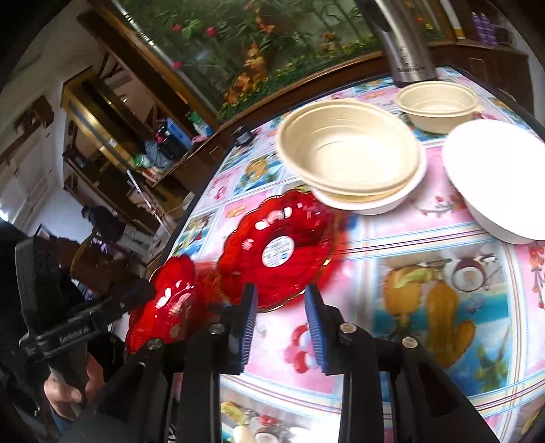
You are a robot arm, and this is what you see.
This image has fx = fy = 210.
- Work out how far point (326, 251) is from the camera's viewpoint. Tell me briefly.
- Looks like 20 cm.
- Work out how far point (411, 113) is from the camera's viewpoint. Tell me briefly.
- Looks like 21 cm.
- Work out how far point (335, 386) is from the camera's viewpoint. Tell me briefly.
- Looks like 13 cm.
